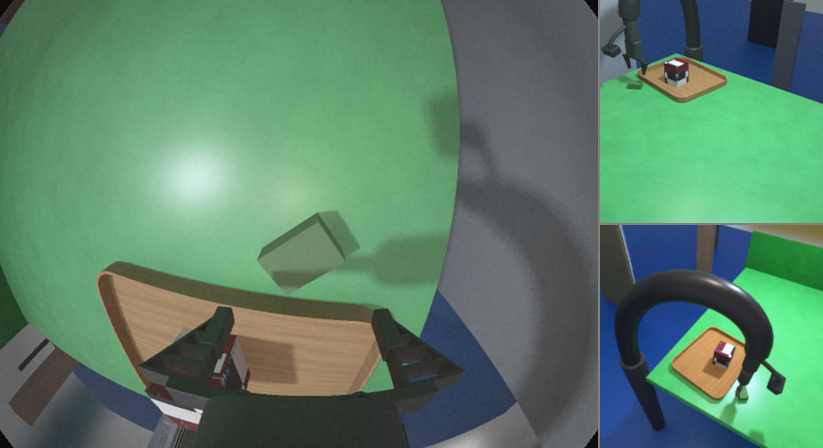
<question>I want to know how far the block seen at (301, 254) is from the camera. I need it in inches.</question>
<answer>around 5.3 in</answer>
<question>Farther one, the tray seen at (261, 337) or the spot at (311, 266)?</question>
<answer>the tray seen at (261, 337)</answer>
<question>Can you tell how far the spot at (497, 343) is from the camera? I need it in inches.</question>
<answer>around 12.2 in</answer>
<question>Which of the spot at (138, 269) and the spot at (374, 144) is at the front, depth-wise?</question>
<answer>the spot at (374, 144)</answer>
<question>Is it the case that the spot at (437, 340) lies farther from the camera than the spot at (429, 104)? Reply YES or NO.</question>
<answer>YES</answer>
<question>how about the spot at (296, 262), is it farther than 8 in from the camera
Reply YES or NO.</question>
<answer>NO</answer>
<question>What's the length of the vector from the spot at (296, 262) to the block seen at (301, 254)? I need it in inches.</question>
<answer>around 0.2 in</answer>
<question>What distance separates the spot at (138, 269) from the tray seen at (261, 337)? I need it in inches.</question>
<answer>around 5.0 in</answer>
